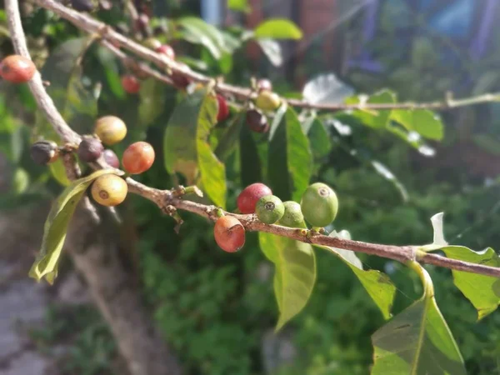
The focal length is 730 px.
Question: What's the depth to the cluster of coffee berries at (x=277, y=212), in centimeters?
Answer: 23.5 centimeters

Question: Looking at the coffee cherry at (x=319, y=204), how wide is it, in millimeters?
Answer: 12 millimeters

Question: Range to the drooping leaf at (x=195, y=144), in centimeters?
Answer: 32.6 centimeters

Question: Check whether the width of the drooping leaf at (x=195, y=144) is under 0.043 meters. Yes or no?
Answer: yes

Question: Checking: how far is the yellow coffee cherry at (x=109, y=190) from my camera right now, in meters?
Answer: 0.242 meters

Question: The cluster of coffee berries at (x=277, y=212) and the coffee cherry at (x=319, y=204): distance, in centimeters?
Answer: 1.5 centimeters

